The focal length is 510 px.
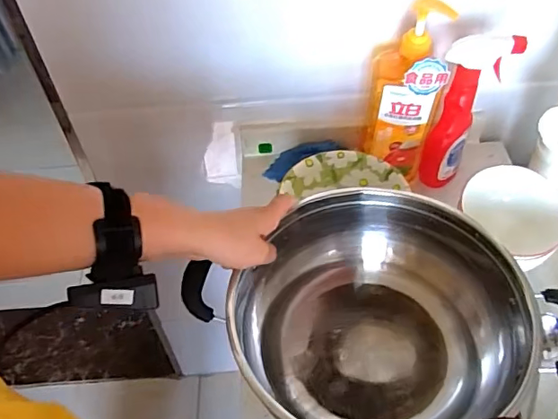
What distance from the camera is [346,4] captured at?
0.713 meters

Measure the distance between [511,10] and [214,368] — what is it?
3.667ft

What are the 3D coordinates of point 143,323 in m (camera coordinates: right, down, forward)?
(-0.411, 0.347, 1.548)

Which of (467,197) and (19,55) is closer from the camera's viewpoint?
(467,197)

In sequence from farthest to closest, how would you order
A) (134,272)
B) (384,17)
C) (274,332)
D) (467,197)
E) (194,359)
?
(194,359), (384,17), (467,197), (274,332), (134,272)

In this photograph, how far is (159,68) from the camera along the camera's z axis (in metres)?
0.743

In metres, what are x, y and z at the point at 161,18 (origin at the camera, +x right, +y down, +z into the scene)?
(-0.154, -0.250, 0.703)

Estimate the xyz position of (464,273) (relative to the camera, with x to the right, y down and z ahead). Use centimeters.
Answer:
(18.9, 6.5, 51.3)

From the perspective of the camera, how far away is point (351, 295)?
21.81 inches

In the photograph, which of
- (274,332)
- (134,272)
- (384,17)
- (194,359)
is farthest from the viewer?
(194,359)

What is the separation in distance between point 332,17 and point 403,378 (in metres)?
0.486

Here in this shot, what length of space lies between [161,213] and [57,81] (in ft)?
1.330

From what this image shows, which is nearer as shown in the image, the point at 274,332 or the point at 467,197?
the point at 274,332

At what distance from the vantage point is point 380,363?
49.6 centimetres

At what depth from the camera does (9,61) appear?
242.8cm

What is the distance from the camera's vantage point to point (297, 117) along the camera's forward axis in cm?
79.4

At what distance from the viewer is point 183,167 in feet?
2.791

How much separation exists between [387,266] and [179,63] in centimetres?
41.7

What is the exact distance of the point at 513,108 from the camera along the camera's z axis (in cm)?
81.0

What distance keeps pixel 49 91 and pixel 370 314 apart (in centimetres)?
54.7

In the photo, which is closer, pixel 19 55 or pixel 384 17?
pixel 384 17

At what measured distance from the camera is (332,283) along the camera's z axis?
0.568 metres

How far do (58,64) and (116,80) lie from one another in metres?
0.074
